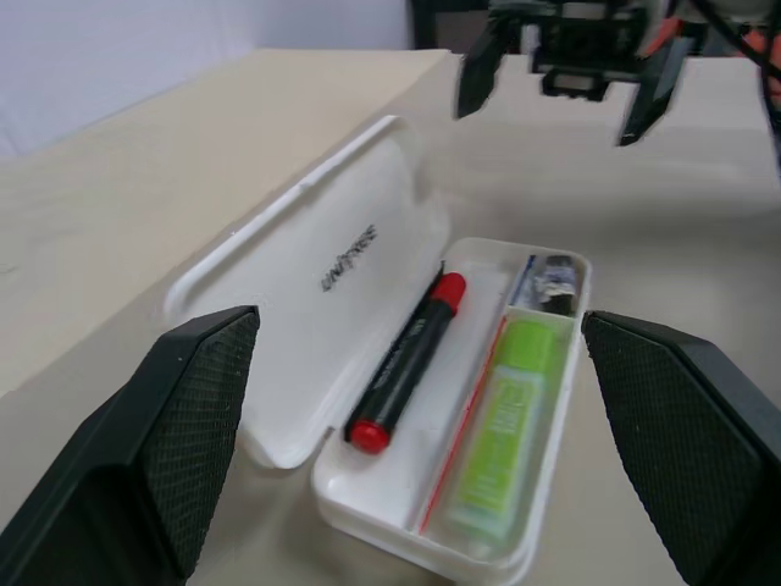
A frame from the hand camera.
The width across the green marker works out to 0.02 m.
